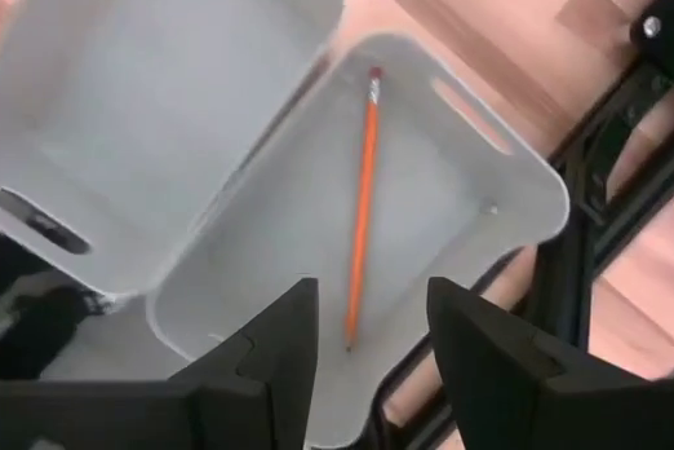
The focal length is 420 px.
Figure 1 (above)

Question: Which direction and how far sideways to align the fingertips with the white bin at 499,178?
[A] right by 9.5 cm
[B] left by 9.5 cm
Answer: A

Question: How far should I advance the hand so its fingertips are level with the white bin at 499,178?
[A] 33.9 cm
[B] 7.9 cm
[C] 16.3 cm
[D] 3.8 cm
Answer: C

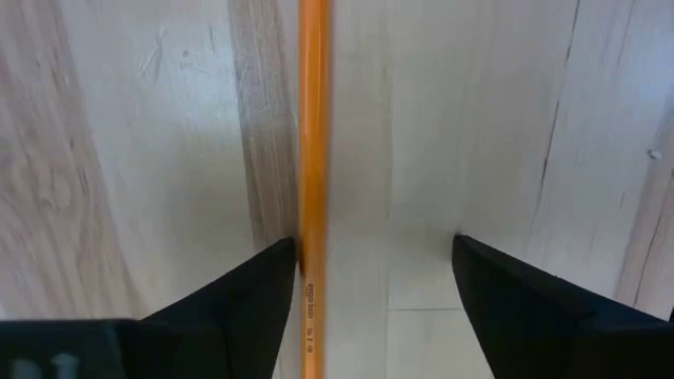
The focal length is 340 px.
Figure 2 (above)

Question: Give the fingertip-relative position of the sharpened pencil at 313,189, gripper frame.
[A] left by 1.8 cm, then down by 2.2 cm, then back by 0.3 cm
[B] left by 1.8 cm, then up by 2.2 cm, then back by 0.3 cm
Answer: B

